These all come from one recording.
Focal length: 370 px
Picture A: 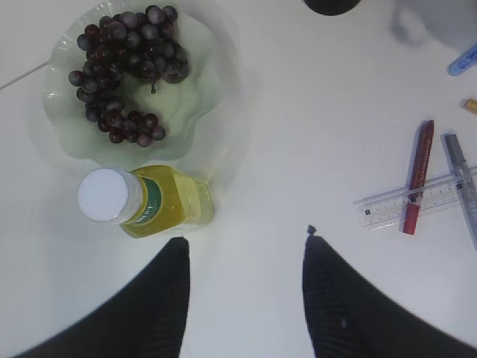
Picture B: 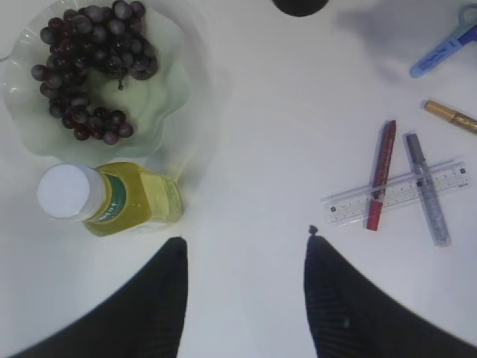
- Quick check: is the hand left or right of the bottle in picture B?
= right
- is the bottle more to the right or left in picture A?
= left
